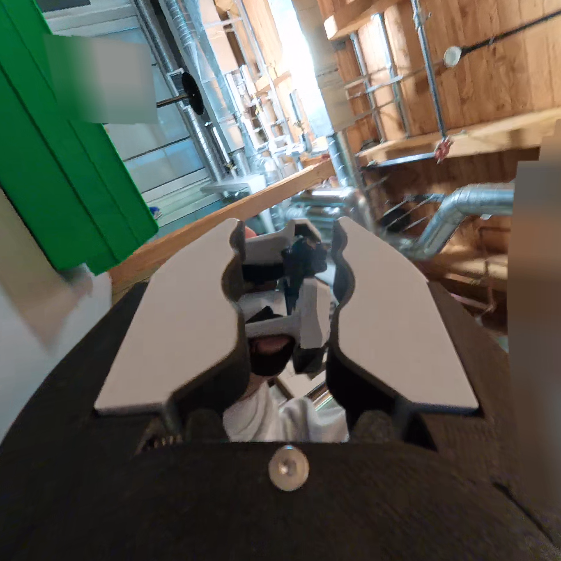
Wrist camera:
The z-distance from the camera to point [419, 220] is 3.47m.
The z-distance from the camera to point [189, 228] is 2.91m.
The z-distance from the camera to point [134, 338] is 0.08m.
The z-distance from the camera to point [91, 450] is 0.06m.
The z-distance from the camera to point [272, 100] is 4.59m.
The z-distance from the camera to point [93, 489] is 0.05m.
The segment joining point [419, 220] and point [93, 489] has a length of 3.82m.
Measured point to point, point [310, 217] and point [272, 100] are 2.27m apart.
